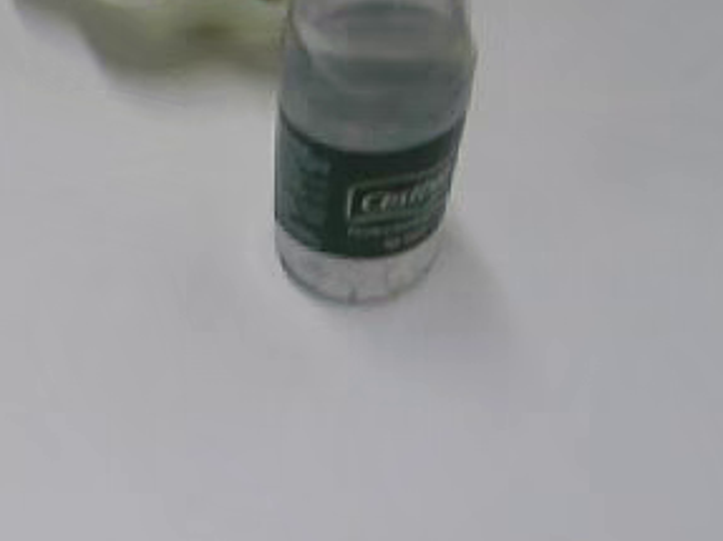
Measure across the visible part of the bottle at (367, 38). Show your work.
Actual size ≈ 5.5 cm
Endpoints: (286, 31), (474, 49)
Size in pixels = √((474 − 286)² + (49 − 31)²) = 189 px
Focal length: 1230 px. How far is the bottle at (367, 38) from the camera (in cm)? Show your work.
Depth = focal length × actual size ÷ size in pixels = 1230 × 5.5 ÷ 189 = 35.8 cm
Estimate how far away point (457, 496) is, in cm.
38.6
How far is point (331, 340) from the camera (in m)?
0.424
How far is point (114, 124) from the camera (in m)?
0.490
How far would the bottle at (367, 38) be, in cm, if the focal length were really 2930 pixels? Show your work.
Depth = focal length × actual size ÷ size in pixels = 2930 × 5.5 ÷ 189 = 85.3 cm
